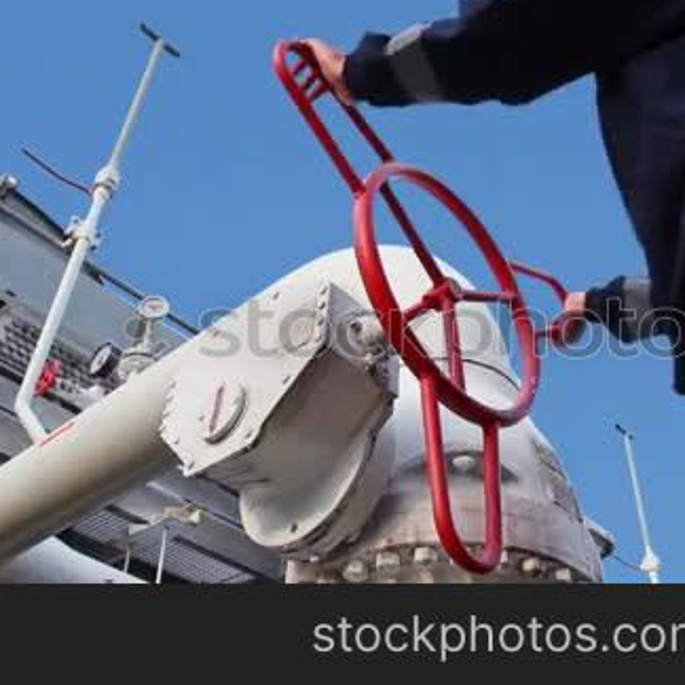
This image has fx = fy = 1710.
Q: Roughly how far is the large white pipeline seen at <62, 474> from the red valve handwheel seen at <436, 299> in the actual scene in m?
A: 1.07m
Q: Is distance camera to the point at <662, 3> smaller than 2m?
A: No
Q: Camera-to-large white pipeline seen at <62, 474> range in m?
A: 4.04m
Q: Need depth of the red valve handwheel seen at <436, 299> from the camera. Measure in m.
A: 3.59m
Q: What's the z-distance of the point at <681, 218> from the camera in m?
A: 3.07m
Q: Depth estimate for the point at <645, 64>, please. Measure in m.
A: 3.26m
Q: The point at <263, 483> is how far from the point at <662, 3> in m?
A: 1.35m
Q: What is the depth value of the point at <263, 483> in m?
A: 3.76m
